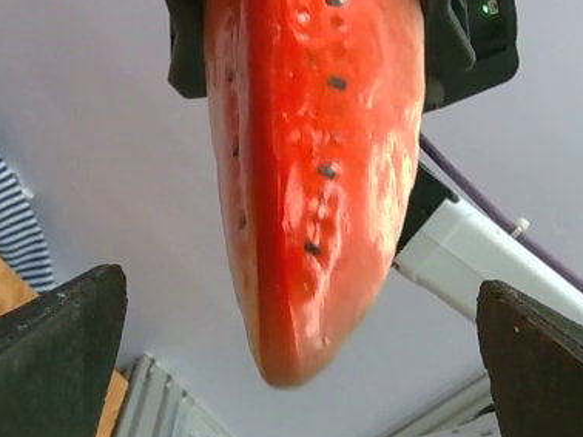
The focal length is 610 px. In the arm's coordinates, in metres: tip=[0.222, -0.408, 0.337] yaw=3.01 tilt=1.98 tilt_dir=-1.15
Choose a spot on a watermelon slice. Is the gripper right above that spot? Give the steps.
Watermelon slice: pixel (313, 51)
Spot straight below the gripper: (297, 287)
Gap right in the image ≈ -0.041 m (measured parallel to the ground, though from here the point appears right of the landing spot)
Gap up in the image ≈ -0.007 m (measured parallel to the ground, though from here the point appears above the landing spot)
Image right, in the arm's axes = (cos(yaw), sin(yaw)) = (cos(3.01), sin(3.01)) = (-0.991, 0.131)
Image up, in the arm's axes = (-sin(yaw), cos(yaw)) = (-0.131, -0.991)
Move = gap right × image right + gap up × image up = -0.041 × (-0.991, 0.131) + (-0.007) × (-0.131, -0.991) = (0.042, 0.002) m
New position = tip + move = (0.222, -0.408) + (0.042, 0.002) = (0.264, -0.406) m
Length of the move = √(0.042² + 0.002²) = 0.042 m
Lined up (within 0.02 m)? 0.042 ≥ 0.02, so no
